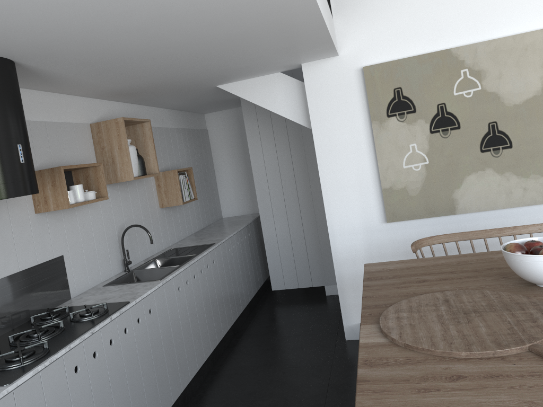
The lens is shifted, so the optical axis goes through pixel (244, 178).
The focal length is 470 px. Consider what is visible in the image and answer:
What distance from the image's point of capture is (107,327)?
249cm

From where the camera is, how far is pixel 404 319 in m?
1.77

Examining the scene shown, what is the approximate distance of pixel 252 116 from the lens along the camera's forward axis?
515 centimetres

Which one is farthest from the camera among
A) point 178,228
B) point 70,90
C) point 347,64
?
point 178,228

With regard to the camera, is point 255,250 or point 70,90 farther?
point 255,250

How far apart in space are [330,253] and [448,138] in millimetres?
2007

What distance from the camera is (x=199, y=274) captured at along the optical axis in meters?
3.76

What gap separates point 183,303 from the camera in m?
3.41

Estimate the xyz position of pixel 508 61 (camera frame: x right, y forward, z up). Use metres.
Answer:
(1.87, 3.33, 0.83)

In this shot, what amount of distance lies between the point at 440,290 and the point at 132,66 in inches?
83.6

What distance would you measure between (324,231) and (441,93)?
2072mm

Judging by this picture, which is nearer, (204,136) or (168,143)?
(168,143)

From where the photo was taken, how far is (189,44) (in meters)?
2.61

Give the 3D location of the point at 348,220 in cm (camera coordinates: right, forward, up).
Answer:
(84, 377, -34)

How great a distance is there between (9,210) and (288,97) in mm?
2317

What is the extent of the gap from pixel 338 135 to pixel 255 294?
7.53ft

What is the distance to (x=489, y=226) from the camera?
3.50 metres

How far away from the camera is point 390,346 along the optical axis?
1610 mm

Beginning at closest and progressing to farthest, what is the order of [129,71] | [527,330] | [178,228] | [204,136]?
[527,330], [129,71], [178,228], [204,136]

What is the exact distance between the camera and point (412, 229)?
12.0ft

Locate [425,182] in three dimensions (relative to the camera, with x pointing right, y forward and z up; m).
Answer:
(1.36, 3.54, -0.03)

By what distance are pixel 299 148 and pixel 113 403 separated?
3.25 meters

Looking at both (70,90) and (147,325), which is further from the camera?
(70,90)
